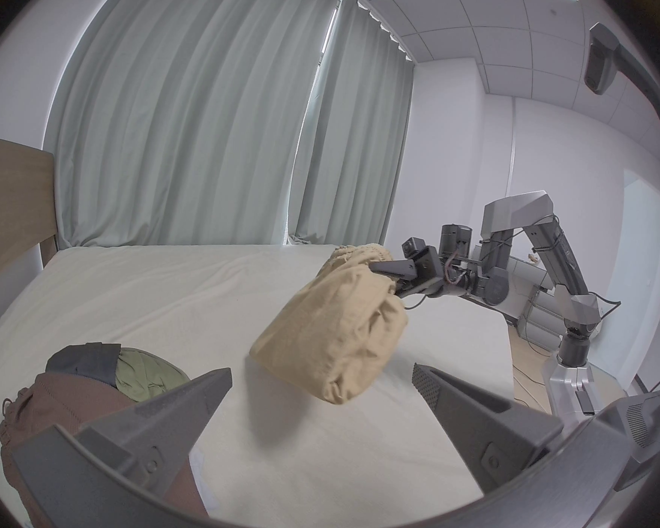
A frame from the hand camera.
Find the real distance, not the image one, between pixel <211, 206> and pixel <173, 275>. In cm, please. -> 59.4 cm
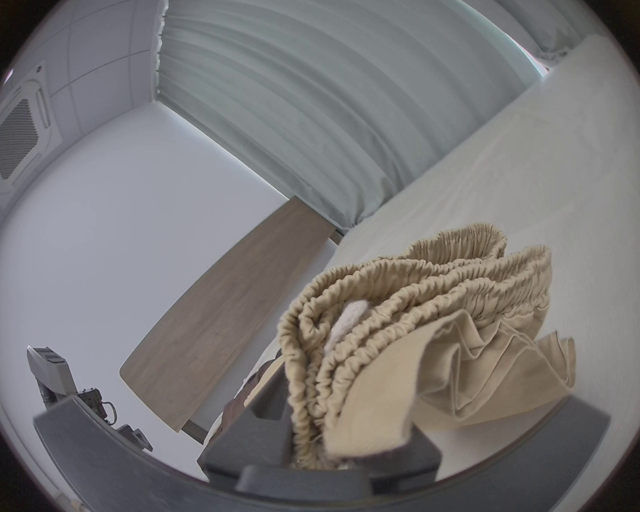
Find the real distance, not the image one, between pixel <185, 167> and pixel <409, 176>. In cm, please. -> 149.3 cm
